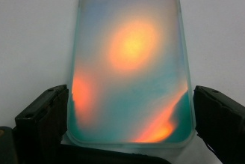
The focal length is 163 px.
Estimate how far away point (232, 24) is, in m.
0.13
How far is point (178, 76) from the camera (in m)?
0.10
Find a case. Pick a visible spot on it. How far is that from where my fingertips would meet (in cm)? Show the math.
Where the fingertips would meet: at (128, 100), depth ≈ 11.4 cm
Case: at (130, 71), depth ≈ 10.1 cm
Forward = object depth - fingertip depth = 10.1 - 11.4 = -1.3 cm
Right of the fingertips ≈ 0.0 cm
Down from the fingertips ≈ -1.9 cm
Total distance = √(forward² + right² + down²) = √((-1.3)² + 0.0² + (-1.9)²) = 2.3 cm
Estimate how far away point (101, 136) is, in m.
0.09
